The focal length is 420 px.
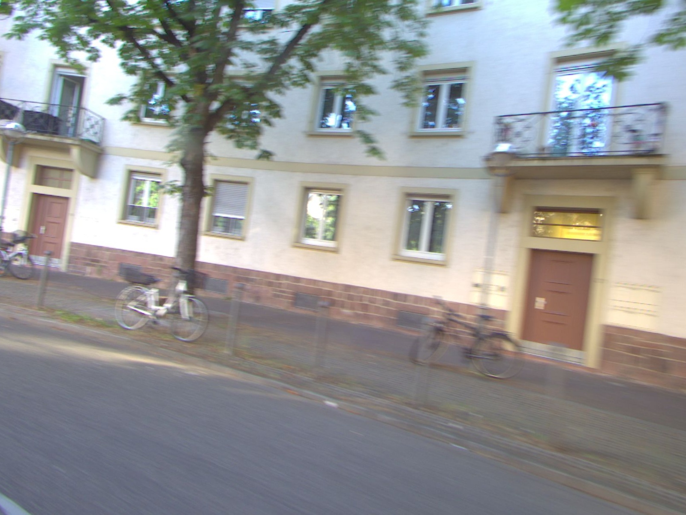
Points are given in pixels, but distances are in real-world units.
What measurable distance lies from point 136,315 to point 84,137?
957 cm

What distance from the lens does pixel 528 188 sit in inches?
359

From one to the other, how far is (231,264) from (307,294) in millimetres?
2608

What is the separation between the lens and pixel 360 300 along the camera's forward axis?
1086cm

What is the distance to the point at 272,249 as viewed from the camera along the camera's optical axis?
1217 cm

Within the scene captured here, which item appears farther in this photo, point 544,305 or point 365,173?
point 365,173

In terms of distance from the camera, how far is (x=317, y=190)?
1191 cm

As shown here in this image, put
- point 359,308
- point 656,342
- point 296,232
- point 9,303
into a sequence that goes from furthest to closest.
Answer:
point 296,232 > point 359,308 > point 9,303 > point 656,342

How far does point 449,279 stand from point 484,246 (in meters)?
1.06

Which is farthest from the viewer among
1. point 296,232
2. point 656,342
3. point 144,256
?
point 144,256

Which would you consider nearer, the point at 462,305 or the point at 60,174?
the point at 462,305

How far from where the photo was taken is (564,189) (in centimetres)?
870

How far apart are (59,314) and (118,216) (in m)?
6.72

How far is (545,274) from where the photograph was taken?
8.97 m

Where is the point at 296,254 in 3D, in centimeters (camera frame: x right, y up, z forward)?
(-128, 8, 1184)

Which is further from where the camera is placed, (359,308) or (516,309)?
(359,308)

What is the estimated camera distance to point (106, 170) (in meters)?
14.0

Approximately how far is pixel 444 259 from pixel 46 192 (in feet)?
42.1

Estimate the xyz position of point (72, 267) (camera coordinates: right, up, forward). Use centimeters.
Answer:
(-850, -32, 1394)

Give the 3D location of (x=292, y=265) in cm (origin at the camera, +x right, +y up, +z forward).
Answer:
(-139, -20, 1187)

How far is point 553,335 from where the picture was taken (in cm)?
874

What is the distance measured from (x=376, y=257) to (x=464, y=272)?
7.49 ft

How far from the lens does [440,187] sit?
400 inches
